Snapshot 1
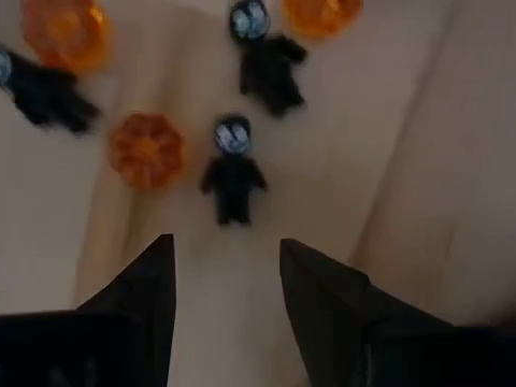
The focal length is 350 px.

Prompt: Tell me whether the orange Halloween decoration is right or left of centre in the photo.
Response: left

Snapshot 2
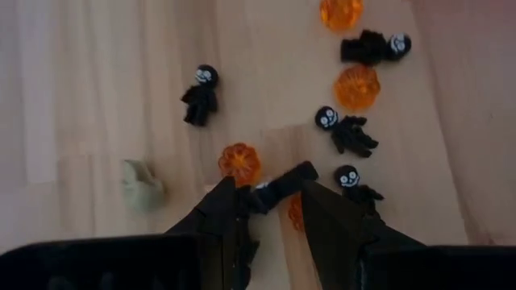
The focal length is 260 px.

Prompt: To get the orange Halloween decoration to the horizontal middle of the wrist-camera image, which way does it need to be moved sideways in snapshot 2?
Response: left

